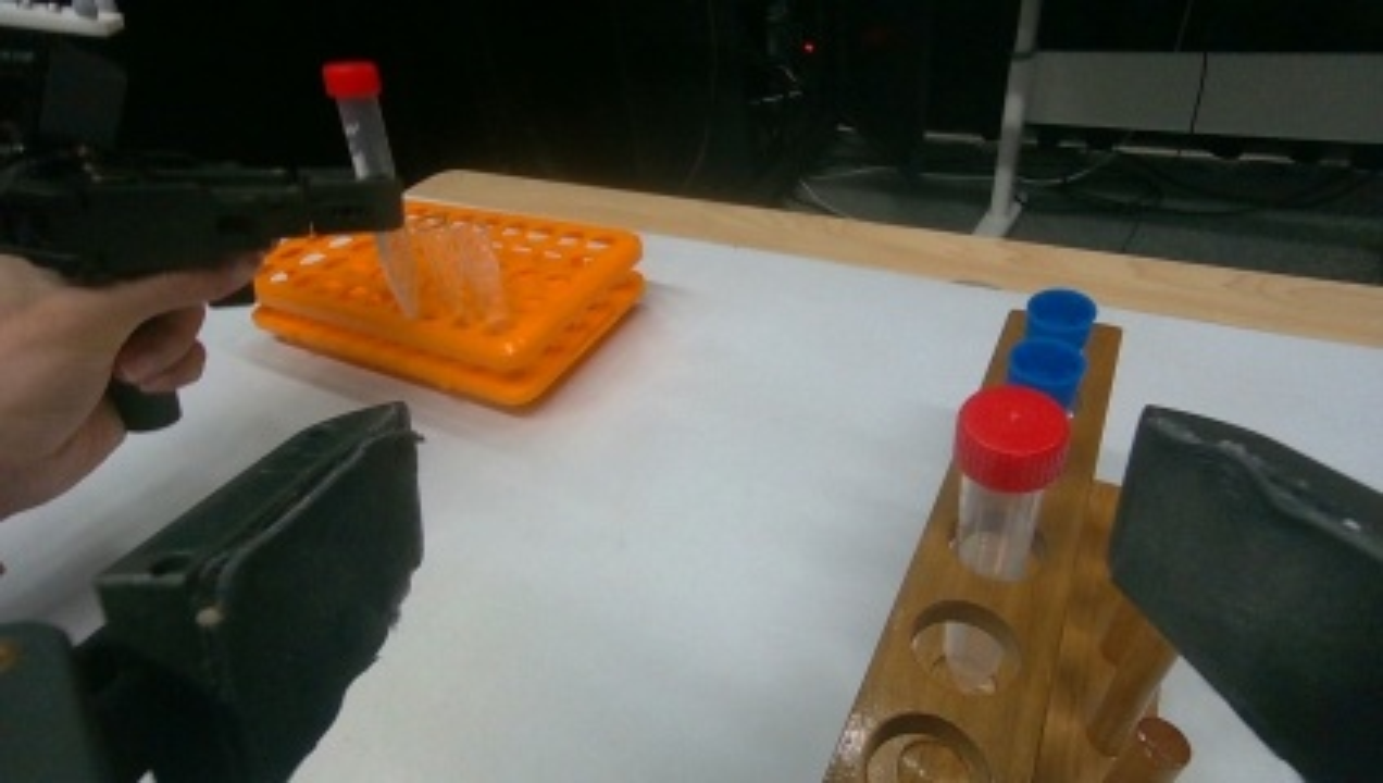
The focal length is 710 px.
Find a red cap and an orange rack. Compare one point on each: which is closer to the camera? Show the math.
Red cap: pixel (1009, 425), depth ≈ 13.8 cm
Orange rack: pixel (327, 311), depth ≈ 39.9 cm
Compare the depths: 13.8 < 39.9
Closer to the camera: red cap
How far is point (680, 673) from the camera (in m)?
0.247
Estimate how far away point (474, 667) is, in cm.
26.0
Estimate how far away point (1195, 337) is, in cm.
35.0
